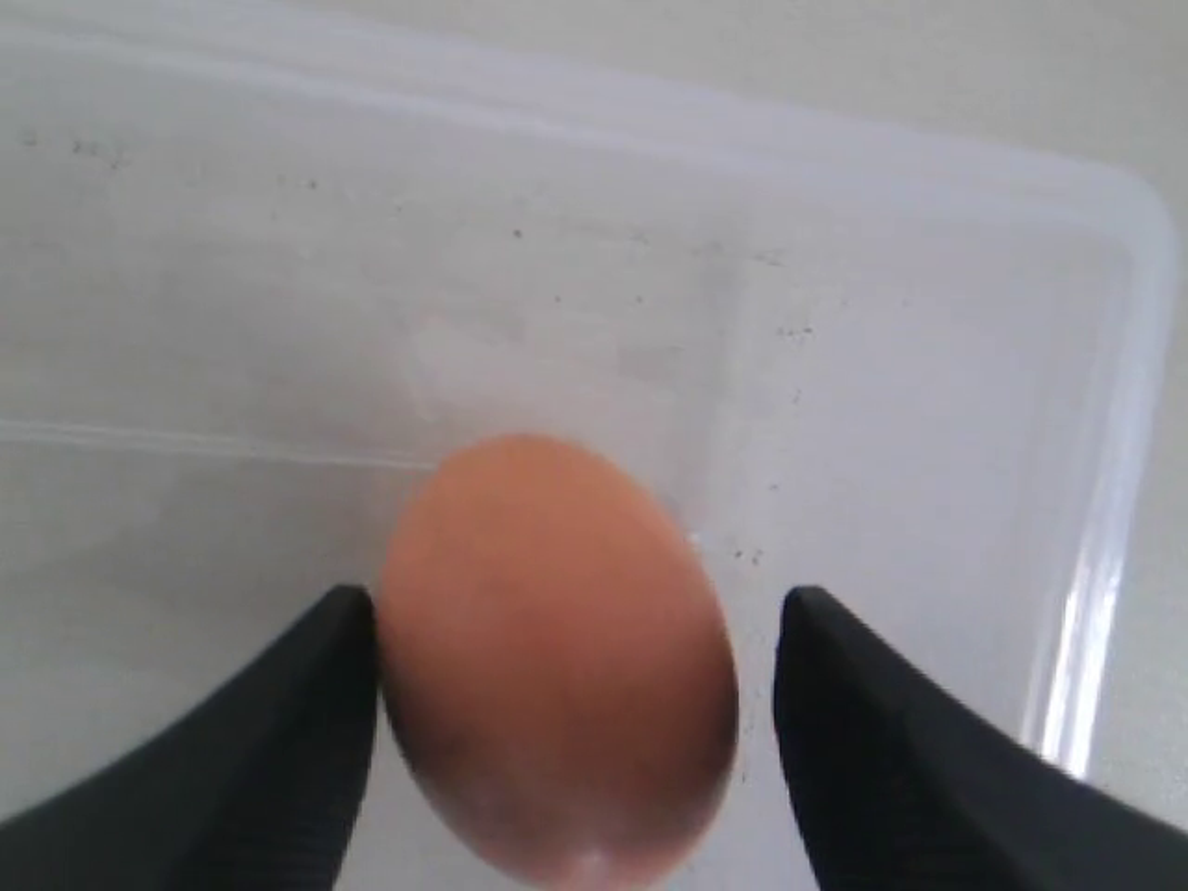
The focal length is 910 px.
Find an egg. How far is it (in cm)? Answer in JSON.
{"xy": [559, 661], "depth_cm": 9.6}
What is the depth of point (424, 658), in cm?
10.2
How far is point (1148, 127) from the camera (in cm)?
16.2
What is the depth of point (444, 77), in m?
0.130
